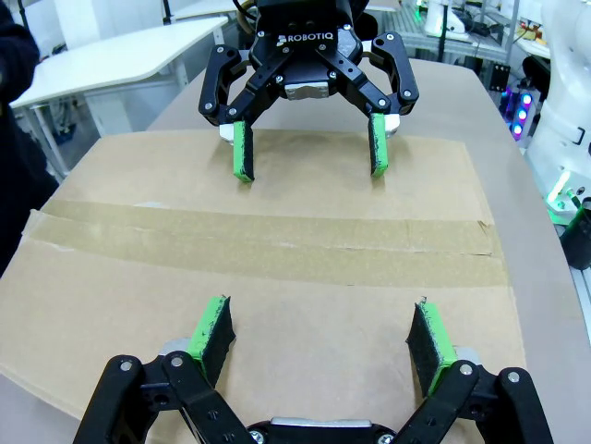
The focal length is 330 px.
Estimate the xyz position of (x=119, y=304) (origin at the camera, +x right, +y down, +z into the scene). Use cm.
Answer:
(-10.1, 4.5, 17.1)

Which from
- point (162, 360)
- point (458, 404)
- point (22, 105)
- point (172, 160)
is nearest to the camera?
point (458, 404)

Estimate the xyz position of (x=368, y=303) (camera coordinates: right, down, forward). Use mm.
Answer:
(37, 39, 164)

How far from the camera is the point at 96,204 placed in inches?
9.10

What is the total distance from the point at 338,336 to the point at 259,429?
8.3 centimetres

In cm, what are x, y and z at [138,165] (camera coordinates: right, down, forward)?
(-13.5, -5.3, 26.3)

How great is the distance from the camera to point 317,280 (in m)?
0.176

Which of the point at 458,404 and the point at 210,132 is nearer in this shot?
the point at 458,404

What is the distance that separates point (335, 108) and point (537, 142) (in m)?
0.384

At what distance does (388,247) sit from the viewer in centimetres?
18.7

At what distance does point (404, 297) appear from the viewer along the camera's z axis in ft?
0.539

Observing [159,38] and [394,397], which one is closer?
[394,397]

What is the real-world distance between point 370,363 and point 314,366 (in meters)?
0.026

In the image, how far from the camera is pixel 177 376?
89 millimetres

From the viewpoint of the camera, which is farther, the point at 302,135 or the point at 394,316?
the point at 302,135

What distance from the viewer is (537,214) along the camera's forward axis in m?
0.334

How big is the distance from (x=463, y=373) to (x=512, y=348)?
76mm

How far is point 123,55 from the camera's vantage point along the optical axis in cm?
90.2

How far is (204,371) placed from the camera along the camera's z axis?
0.105m

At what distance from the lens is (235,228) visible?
0.207 m

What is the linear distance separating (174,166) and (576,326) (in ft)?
1.312

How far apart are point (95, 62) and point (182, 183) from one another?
1073mm

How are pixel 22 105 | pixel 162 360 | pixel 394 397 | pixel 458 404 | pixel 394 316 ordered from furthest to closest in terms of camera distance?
pixel 22 105, pixel 394 316, pixel 394 397, pixel 162 360, pixel 458 404
